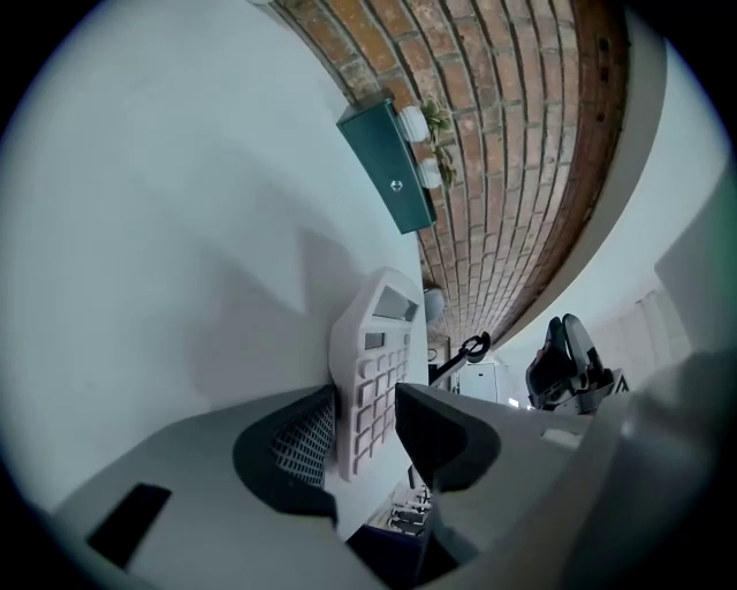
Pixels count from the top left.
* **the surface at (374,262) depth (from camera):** 8 inches.
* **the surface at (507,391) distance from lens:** 103 inches.
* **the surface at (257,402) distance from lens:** 3 inches.
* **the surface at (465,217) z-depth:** 20 inches.
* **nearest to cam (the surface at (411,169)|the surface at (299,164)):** The surface at (299,164).
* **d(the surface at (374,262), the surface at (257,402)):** 7 inches.
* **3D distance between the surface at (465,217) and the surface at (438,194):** 5 inches.
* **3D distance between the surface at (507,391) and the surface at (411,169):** 165 inches.
